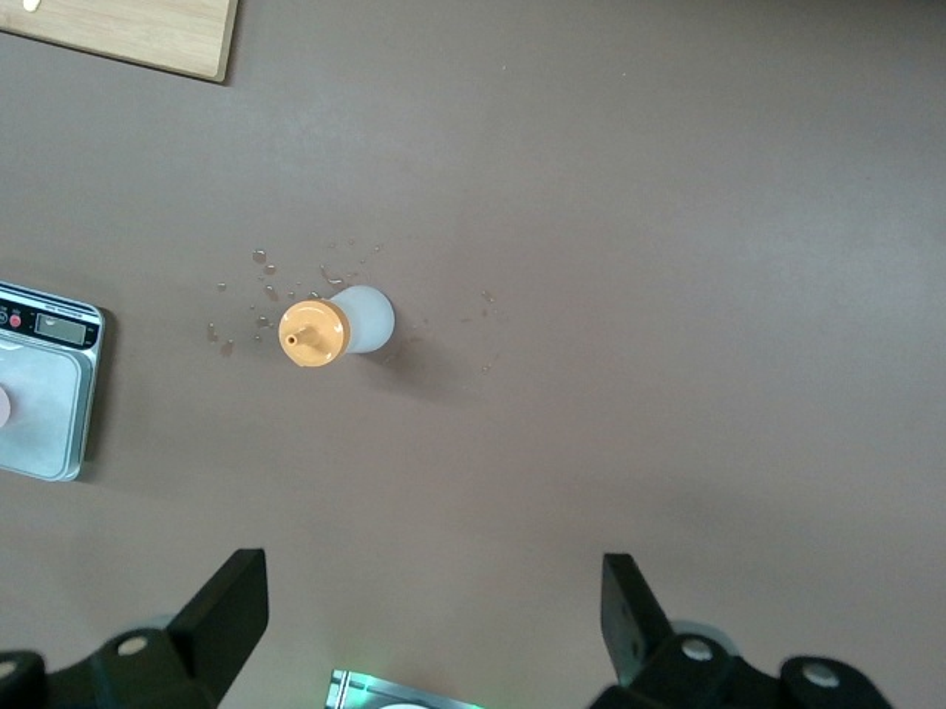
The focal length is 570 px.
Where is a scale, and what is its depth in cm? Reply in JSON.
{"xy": [50, 333], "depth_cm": 60.9}
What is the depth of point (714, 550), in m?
0.622
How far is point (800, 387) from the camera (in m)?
0.593
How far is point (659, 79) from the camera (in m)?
0.561
